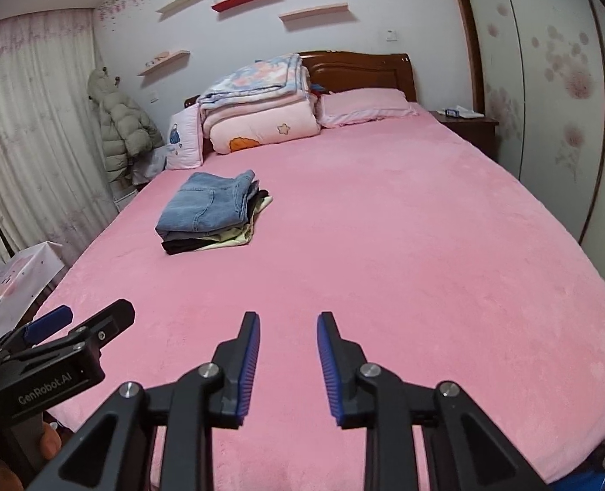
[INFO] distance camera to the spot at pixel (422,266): 471 millimeters
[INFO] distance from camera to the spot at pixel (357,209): 689 millimeters
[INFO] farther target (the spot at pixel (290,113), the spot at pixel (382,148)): The spot at pixel (290,113)
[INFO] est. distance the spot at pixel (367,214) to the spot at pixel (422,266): 234 millimeters
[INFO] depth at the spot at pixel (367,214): 662 millimeters
